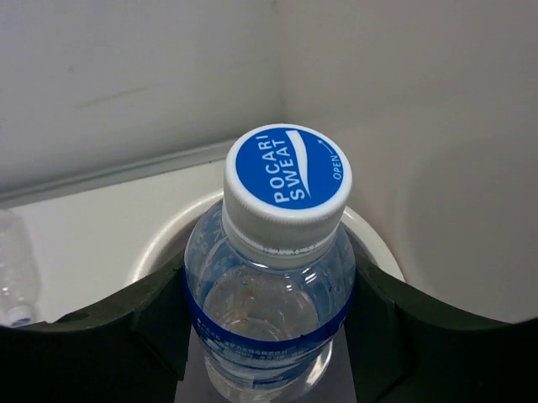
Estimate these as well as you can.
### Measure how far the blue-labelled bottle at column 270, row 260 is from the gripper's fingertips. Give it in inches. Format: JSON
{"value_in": 2.4}

